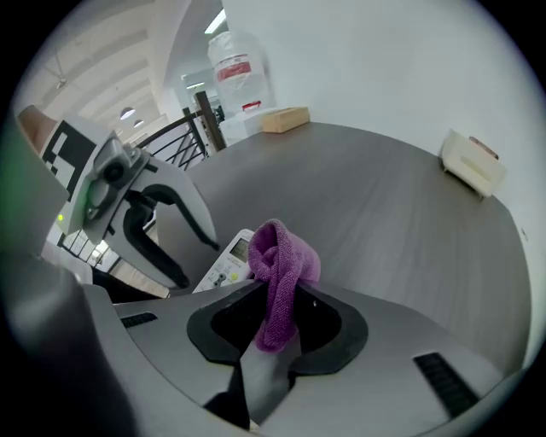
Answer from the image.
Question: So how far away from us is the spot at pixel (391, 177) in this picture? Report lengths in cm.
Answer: 21.9cm

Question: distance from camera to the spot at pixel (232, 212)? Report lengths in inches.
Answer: 9.1in

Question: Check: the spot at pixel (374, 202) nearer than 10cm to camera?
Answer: no

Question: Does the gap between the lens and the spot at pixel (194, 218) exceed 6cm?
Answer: yes

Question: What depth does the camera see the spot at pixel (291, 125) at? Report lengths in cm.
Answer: 52.5cm

